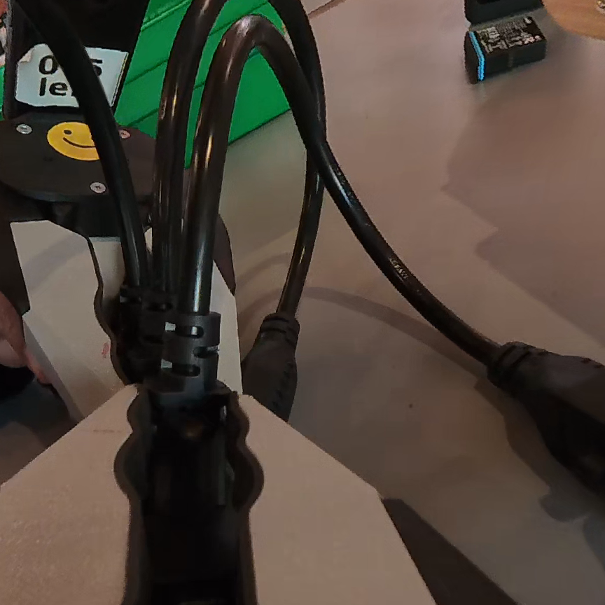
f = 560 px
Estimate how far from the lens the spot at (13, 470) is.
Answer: ~0.250 meters.
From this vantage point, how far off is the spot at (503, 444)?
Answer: ~0.200 meters.
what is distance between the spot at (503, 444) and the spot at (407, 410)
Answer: ~0.035 meters.
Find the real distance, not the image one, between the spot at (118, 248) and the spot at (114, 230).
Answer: ~0.009 meters.
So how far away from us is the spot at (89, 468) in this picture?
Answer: ~0.089 meters.
